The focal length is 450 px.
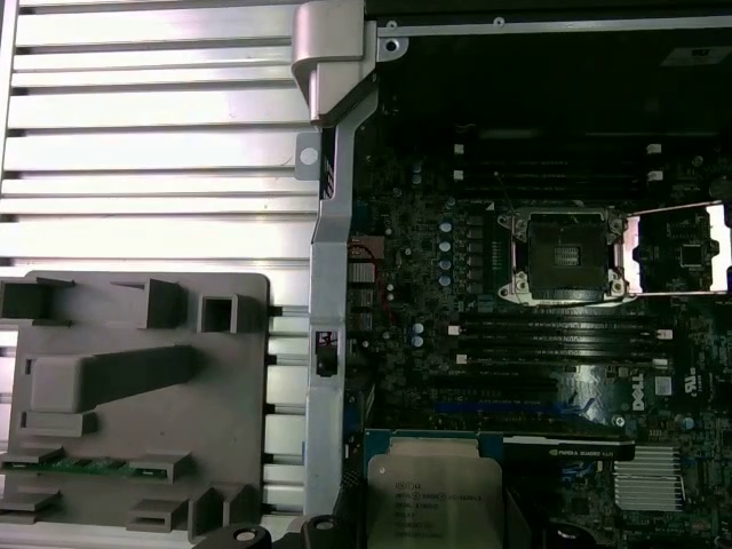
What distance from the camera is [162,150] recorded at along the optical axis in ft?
1.223

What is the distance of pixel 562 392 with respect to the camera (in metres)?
0.321

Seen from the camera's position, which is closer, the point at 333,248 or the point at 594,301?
the point at 333,248

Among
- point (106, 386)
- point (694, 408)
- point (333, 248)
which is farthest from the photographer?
point (694, 408)

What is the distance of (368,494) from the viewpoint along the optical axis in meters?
0.132

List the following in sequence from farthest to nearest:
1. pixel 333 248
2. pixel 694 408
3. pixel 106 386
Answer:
pixel 694 408, pixel 106 386, pixel 333 248

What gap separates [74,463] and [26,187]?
229mm

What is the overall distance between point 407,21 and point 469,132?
138 millimetres

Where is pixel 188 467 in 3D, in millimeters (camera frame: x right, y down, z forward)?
(-140, 145, 349)

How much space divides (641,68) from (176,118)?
0.335 metres

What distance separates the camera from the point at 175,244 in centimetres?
36.7

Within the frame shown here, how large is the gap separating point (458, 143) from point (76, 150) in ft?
1.032

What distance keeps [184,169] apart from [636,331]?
371 millimetres

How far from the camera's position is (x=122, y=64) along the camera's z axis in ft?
1.249

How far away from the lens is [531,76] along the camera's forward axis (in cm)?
24.6

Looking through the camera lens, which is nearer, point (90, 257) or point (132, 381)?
point (132, 381)

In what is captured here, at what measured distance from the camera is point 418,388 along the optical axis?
333mm

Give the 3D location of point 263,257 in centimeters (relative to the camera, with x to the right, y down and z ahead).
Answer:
(-8.5, -1.9, 36.8)

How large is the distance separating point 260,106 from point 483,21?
0.730 ft

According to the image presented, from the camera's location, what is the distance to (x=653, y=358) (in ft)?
1.046

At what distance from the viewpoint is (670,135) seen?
33.0cm

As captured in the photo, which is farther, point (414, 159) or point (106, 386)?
point (414, 159)

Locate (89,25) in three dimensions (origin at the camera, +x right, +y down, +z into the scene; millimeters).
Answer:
(-239, -219, 384)
